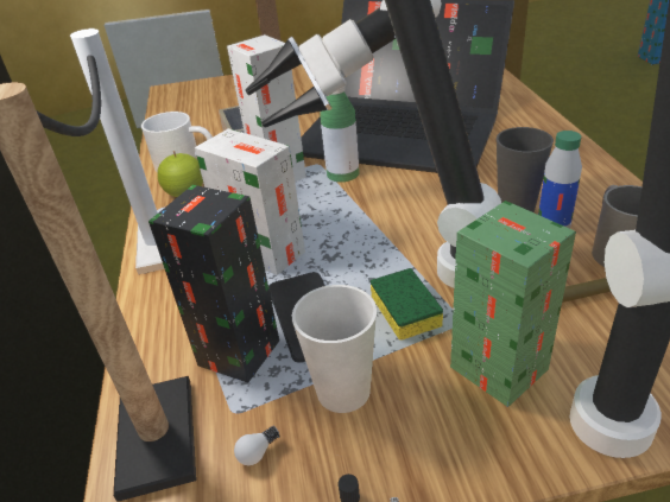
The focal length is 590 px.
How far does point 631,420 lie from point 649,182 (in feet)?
0.768

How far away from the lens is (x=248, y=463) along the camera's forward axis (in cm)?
54.7

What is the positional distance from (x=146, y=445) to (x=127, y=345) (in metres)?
0.124

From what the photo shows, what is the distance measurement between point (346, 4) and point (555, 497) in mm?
980

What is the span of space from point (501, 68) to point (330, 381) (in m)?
0.756

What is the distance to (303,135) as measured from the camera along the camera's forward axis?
108.7cm

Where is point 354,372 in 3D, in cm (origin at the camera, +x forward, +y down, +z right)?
(55.6, 11.5, 1.9)

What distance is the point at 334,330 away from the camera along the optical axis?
0.609 meters

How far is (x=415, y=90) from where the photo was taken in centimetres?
62.7

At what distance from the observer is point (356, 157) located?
95.7 centimetres

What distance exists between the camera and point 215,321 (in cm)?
59.8

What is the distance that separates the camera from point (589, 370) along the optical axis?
0.612m

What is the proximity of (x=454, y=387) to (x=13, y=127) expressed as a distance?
45.7 centimetres

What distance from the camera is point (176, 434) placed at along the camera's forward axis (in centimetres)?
57.8

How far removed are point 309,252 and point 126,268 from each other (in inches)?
10.02

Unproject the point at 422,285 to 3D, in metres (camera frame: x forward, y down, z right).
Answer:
(0.702, 0.041, 0.104)

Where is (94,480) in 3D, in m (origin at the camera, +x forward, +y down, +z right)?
(0.564, 0.217, -0.228)

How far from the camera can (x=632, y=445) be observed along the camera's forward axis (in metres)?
0.514
